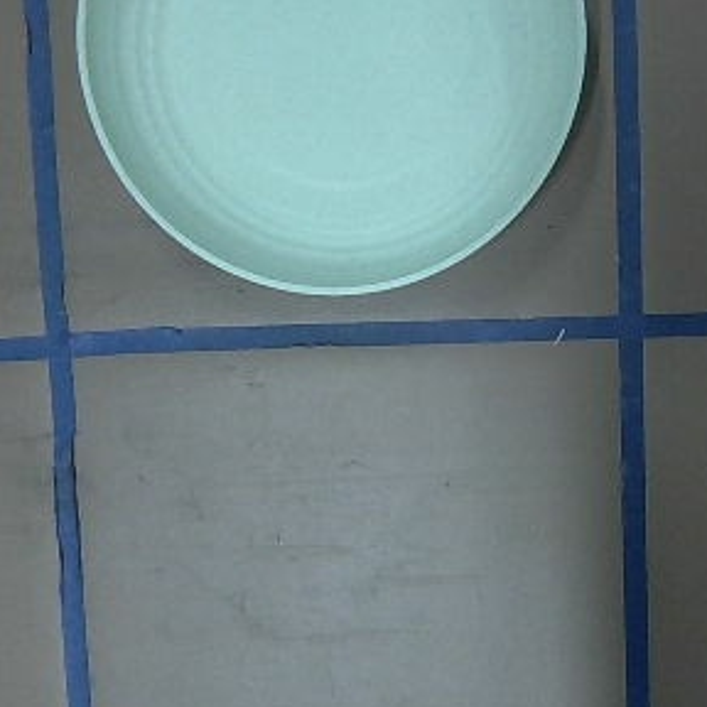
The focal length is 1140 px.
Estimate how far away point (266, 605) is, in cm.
49.1
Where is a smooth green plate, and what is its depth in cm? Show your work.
Pixel: (330, 6)
Endpoints: (79, 35), (585, 35)
Size in pixels = 585 − 79 = 506 px
Real size ≈ 19.9 cm
Distance = focal length × real size ÷ size in pixels = 1140 × 19.9 ÷ 506 = 44.8 cm
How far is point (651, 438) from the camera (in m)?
0.482
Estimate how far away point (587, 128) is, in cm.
47.1
